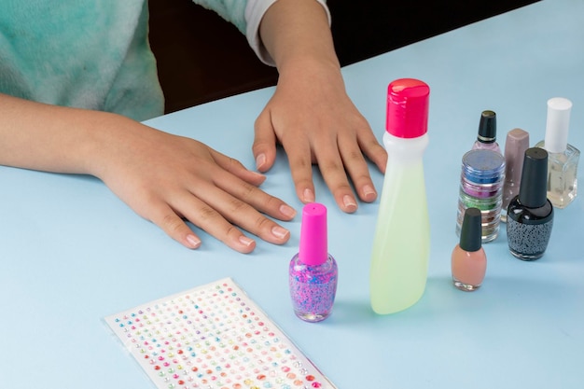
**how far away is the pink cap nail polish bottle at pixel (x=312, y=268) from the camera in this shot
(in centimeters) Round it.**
About 86 centimeters.

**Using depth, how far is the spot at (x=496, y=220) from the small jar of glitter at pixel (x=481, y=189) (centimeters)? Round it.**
About 4 centimeters.

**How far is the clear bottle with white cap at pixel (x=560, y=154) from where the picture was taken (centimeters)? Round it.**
About 97 centimeters.

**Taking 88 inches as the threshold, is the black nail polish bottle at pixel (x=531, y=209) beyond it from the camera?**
No.

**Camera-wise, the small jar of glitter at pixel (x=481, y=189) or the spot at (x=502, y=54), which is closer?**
The small jar of glitter at pixel (x=481, y=189).

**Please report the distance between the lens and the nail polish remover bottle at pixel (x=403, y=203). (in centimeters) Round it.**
About 86 centimeters.

